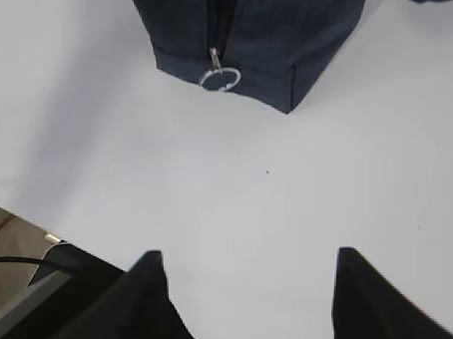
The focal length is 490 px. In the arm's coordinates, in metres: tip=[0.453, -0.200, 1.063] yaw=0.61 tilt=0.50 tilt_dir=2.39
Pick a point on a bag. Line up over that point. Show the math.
Bag: at (270, 9)
Where the gripper would land: (279, 231)
Gap right in the picture ~ 0.001 m
Gap up in the picture ~ 0.120 m
Picture right, in the arm's axes = (cos(yaw), sin(yaw)) = (cos(0.61), sin(0.61)) = (0.820, 0.573)
Picture up, in the arm's axes = (-sin(yaw), cos(yaw)) = (-0.573, 0.820)
Move = gap right * picture right + gap up * picture up = 0.001 * (0.820, 0.573) + 0.120 * (-0.573, 0.820) = (-0.068, 0.099) m
New position = tip + move = (0.453, -0.200) + (-0.068, 0.099) = (0.385, -0.101) m
Length of the move = sqrt((-0.068)**2 + 0.099**2) = 0.120 m
Lined up before moving (within 0.02 m)? 0.120 >= 0.02, so no
